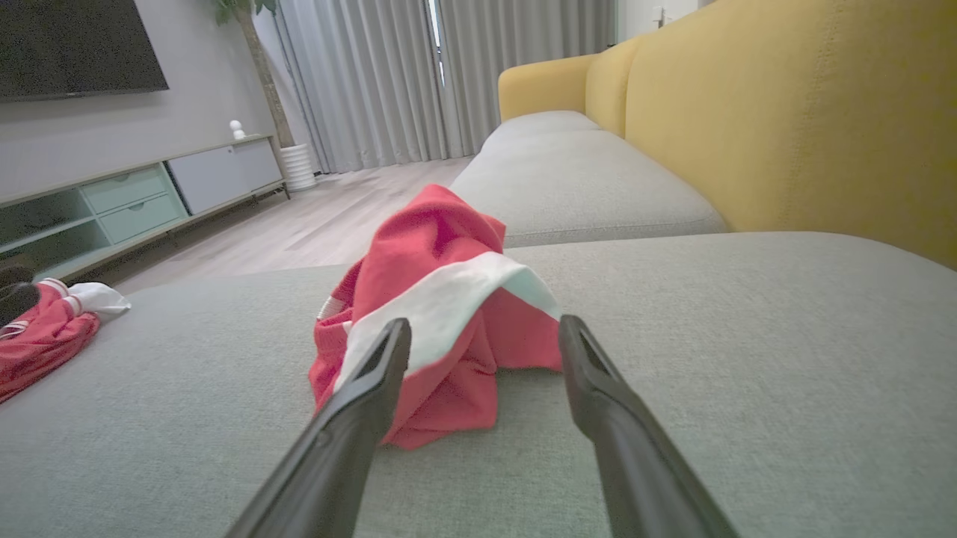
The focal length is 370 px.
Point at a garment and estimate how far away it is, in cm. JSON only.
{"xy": [441, 246], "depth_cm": 19.5}
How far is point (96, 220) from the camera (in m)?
1.63
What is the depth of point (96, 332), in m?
0.41
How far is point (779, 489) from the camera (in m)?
0.17
